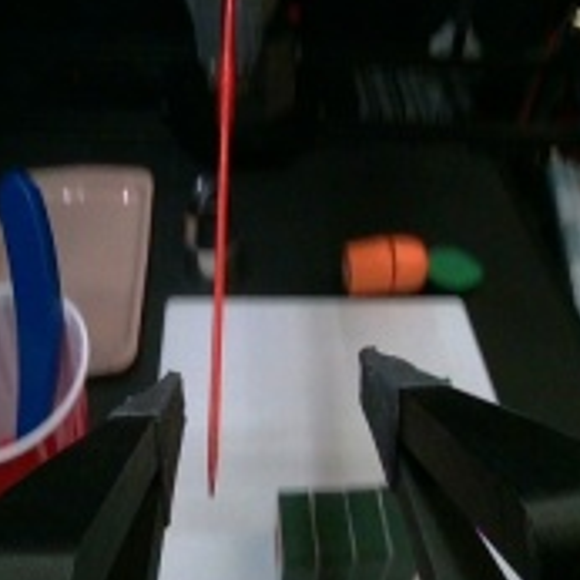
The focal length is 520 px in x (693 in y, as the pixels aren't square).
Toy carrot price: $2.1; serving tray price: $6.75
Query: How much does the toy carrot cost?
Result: $2.1
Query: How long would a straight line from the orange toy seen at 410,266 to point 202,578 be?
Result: Close to 30.7 centimeters.
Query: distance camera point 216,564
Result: Close to 33.5 centimeters.
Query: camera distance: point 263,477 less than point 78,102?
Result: yes
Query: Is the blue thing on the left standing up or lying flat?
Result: Standing upright
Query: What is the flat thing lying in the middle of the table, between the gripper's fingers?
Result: A white board
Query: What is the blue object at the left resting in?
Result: The blue object is in a red cup with a white rim.
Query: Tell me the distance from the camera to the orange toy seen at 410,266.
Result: 52.5 centimeters or so.
